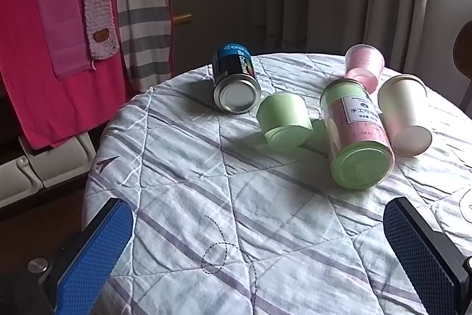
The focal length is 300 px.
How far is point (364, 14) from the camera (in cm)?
95.8
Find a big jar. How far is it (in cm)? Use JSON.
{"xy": [356, 134], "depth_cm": 28.2}
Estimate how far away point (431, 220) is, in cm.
25.3
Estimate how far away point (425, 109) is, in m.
0.335
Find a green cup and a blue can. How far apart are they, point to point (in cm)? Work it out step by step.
Green cup: pixel (283, 121), depth ≈ 33.0 cm
Blue can: pixel (236, 84), depth ≈ 39.5 cm
Offset in the image plane ≈ 7.3 cm
Depth offset = 39.5 - 33.0 = 6.5 cm
Total distance = sqrt(offset in the image plane^2 + depth offset^2) = sqrt(7.3^2 + 6.5^2) = 9.8 cm
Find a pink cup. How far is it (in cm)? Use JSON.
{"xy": [364, 67], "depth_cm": 43.2}
